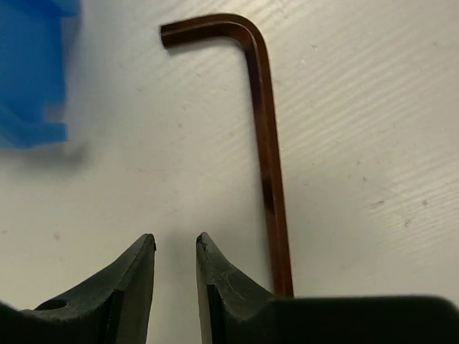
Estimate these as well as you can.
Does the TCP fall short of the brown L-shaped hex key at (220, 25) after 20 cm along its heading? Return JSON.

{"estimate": false}

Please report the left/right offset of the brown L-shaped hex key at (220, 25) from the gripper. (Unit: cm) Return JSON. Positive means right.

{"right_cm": 2.1}

